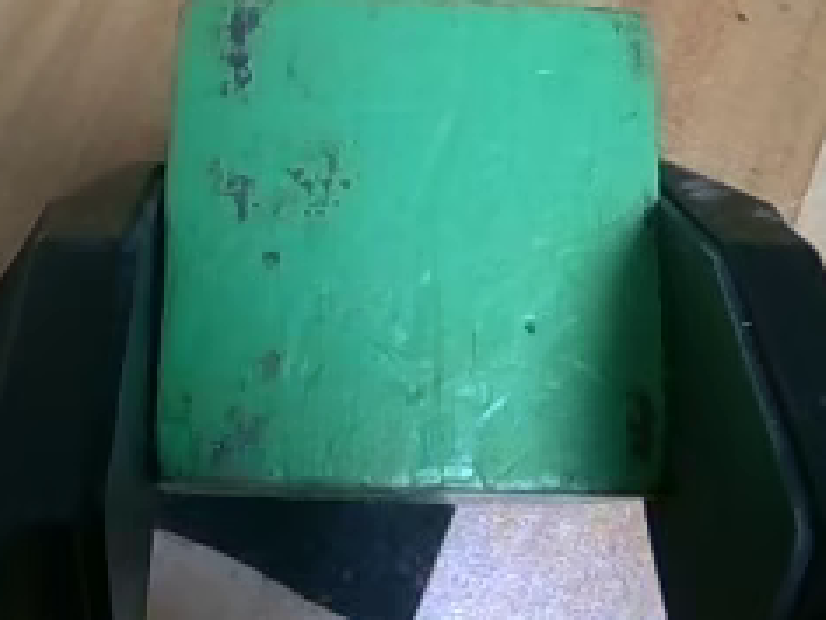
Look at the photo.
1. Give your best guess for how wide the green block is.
For the green block, the width is 3.8cm.
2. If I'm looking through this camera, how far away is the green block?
Seen from the camera, the green block lies at a depth of 11.1cm.
